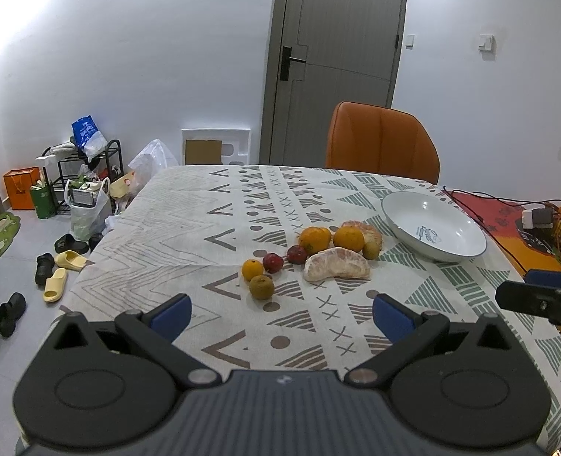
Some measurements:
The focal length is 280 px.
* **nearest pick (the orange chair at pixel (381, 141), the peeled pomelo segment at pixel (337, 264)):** peeled pomelo segment
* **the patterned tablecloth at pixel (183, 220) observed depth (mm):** 405
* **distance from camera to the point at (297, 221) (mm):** 428
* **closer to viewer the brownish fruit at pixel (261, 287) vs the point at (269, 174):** brownish fruit at pixel (261, 287)
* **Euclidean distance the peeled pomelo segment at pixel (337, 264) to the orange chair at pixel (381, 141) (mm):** 726
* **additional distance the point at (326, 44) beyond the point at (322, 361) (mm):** 1230
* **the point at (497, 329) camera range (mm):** 67
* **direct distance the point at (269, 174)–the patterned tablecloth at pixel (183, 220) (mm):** 250
